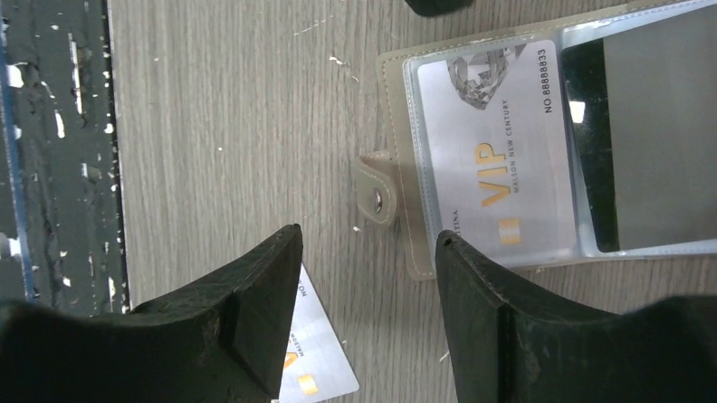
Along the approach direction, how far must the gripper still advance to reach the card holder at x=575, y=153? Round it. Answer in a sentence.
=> Looking down the gripper's axis, the fingertips are behind the card holder at x=575, y=153 by 1 in.
